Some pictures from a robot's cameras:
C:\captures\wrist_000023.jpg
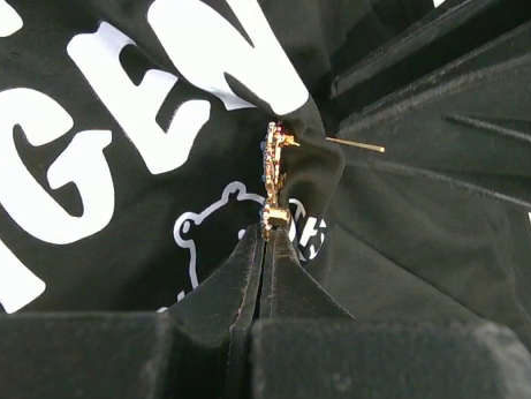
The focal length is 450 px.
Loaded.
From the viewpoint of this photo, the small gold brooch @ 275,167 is 5.2 inches away.
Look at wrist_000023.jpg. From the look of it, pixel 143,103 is 5.2 inches from the camera.
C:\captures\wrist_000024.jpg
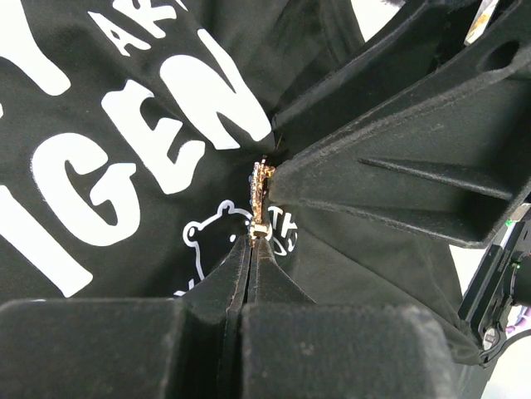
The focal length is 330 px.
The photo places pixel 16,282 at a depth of 4.4 inches.
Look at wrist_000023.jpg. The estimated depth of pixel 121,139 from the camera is 5.2 inches.
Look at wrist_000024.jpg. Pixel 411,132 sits 4.0 inches from the camera.
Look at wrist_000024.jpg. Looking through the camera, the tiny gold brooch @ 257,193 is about 5.2 inches away.
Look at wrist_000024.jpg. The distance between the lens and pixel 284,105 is 6.7 inches.
